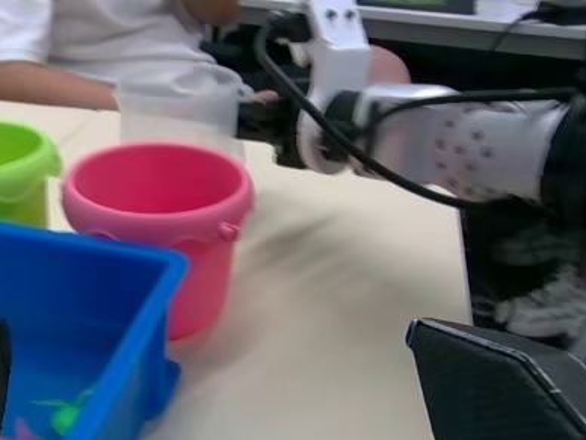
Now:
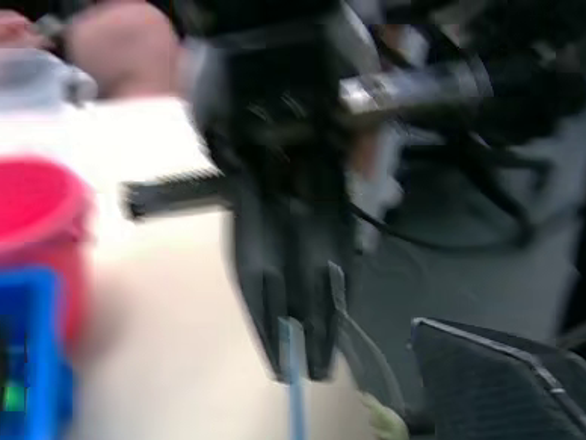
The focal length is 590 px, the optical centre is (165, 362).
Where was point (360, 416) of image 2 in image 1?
out of view
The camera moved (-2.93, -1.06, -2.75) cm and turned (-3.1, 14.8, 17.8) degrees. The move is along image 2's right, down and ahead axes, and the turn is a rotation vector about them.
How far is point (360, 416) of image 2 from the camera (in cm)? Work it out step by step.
In image 1: out of view, so can't triangulate
Estimated depth ≈ 33.7 cm
